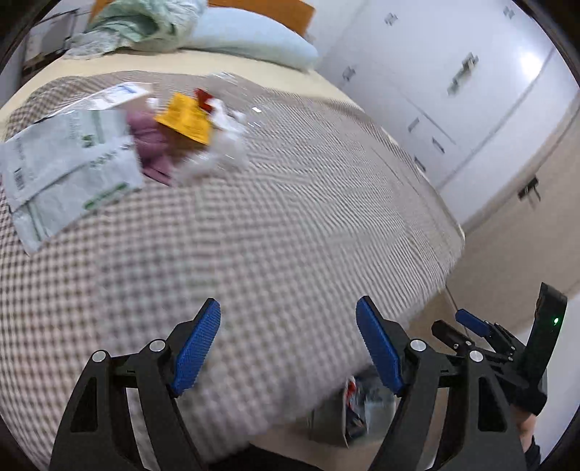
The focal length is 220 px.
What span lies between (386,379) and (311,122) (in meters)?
0.646

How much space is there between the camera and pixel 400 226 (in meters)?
0.453

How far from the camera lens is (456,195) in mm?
1131

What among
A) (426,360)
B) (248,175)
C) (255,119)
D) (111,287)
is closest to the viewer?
(426,360)

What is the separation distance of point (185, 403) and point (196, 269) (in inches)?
4.77

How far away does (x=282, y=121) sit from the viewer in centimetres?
49.6

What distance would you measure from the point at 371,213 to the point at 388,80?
162.6 cm

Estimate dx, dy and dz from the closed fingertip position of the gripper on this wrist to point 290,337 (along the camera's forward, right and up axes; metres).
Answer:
(0.070, 0.003, -0.055)

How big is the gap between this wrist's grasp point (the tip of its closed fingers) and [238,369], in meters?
0.088

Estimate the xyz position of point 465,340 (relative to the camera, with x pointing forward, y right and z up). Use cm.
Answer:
(14.1, 16.5, -8.9)

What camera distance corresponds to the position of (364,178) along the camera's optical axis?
50.6 cm

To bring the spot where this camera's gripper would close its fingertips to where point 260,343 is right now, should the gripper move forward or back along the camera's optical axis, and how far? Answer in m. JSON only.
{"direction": "forward", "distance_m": 0.055}

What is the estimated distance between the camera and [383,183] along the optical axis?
546 mm

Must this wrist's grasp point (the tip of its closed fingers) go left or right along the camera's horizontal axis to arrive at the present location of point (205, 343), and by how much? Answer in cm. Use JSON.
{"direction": "left", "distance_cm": 3.8}

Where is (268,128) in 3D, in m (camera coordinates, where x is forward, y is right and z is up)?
(0.439, -0.040, 0.252)

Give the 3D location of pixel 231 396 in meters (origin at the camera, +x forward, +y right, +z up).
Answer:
(0.147, -0.046, -0.125)

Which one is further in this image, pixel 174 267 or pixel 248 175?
pixel 248 175

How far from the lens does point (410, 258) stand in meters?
0.401

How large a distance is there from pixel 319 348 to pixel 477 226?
1477 mm

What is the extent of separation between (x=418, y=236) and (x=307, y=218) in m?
0.338

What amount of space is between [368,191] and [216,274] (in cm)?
39.4

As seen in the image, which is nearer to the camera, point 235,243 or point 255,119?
point 235,243

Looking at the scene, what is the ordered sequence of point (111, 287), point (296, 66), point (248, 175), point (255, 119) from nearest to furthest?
point (111, 287), point (248, 175), point (255, 119), point (296, 66)

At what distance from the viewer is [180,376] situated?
0.063 meters

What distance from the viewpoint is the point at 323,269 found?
0.270 meters

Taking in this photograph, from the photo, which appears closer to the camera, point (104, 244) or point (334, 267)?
point (104, 244)

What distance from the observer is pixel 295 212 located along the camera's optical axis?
1.004 ft
